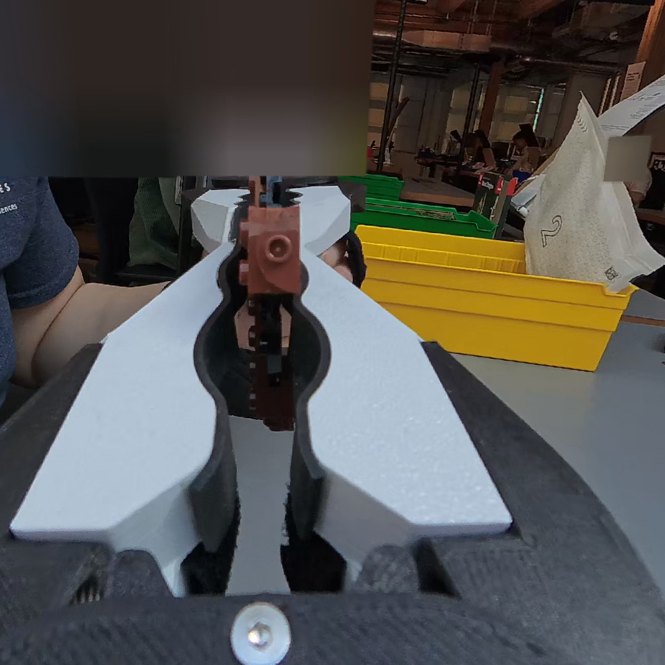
What's the camera's distance to point column 521, row 411?
(A) 0.488 m
(B) 1.392 m
(C) 0.824 m
Answer: (A)
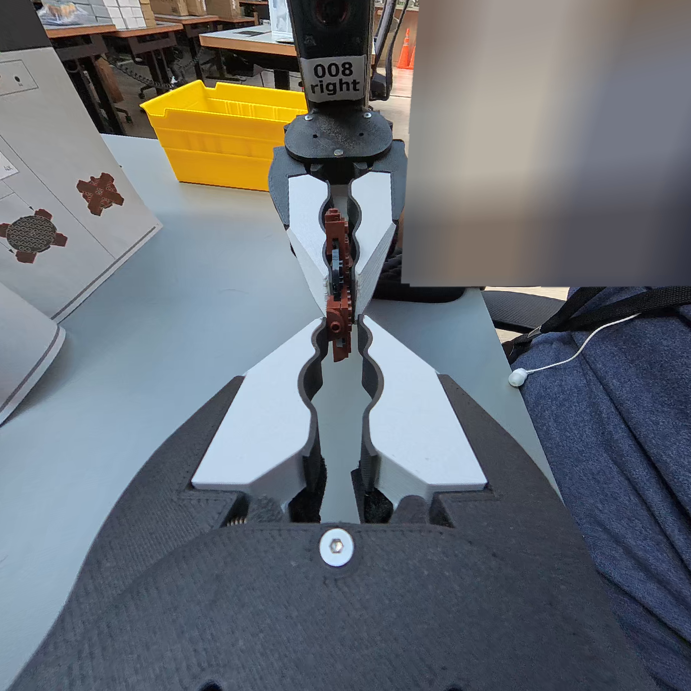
What's the camera's distance to point column 629, row 626?
(A) 0.044 m
(B) 0.365 m
(C) 0.090 m
(D) 0.181 m
Answer: (D)
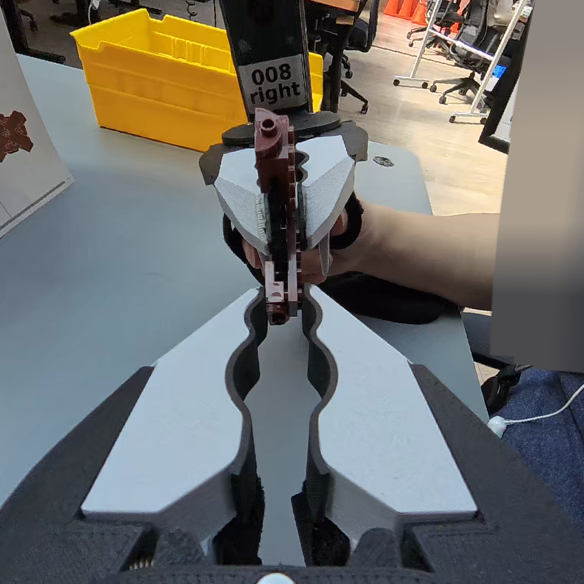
What's the camera's distance to point column 502, row 472?
(A) 0.372 m
(B) 0.119 m
(C) 0.211 m
(D) 0.068 m
Answer: (D)
